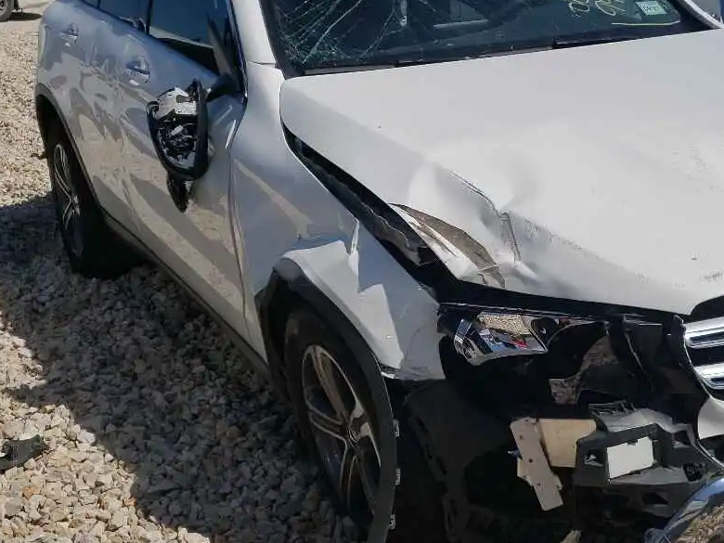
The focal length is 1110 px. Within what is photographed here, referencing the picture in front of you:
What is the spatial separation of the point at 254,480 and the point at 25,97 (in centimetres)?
885

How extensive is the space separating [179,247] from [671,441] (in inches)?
93.0

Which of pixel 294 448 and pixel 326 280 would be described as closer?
pixel 326 280

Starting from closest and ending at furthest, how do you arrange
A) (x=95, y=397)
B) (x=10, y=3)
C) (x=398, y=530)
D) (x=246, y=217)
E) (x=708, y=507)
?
(x=708, y=507), (x=398, y=530), (x=246, y=217), (x=95, y=397), (x=10, y=3)

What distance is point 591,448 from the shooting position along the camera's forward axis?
8.05ft

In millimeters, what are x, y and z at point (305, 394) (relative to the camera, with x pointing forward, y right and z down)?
(3411, -167, 376)

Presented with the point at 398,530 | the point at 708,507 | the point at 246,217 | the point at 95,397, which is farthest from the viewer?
the point at 95,397

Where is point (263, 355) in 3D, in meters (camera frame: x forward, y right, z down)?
(3.62, -0.31, 0.27)

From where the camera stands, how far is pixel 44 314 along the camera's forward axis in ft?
18.8

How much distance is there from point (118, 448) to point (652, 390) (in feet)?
7.86

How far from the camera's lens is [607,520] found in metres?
2.56

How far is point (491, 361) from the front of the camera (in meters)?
2.60

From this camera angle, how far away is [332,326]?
9.77 feet

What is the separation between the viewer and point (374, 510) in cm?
302

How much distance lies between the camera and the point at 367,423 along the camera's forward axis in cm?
307

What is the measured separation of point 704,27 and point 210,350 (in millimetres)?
2512

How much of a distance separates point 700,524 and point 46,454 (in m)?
2.65

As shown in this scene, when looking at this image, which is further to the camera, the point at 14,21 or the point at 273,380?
the point at 14,21

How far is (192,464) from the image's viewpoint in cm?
407

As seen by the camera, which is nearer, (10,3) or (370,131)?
(370,131)

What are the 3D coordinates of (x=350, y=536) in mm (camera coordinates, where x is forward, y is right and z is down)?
(3439, -33, 819)

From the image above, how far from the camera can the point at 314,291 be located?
9.96 ft

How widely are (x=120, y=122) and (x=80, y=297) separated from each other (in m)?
1.41
